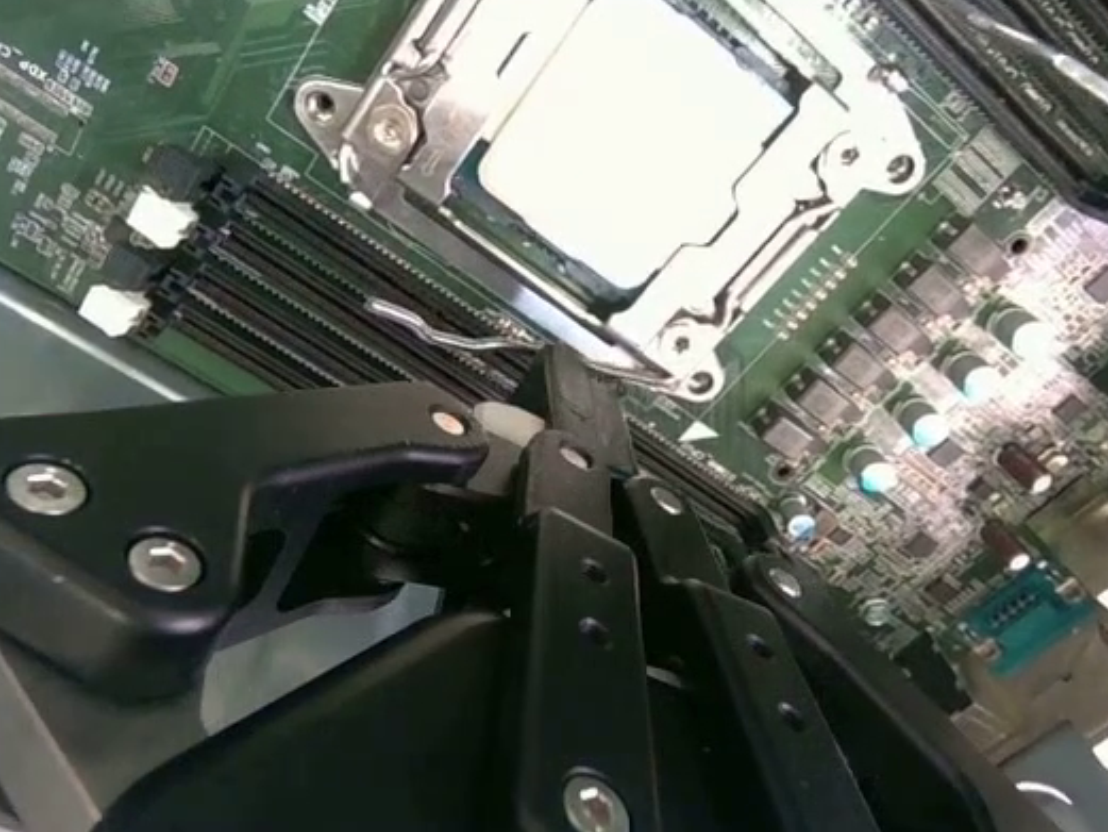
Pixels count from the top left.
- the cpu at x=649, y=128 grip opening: 43 millimeters
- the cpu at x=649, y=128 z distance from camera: 150 millimeters
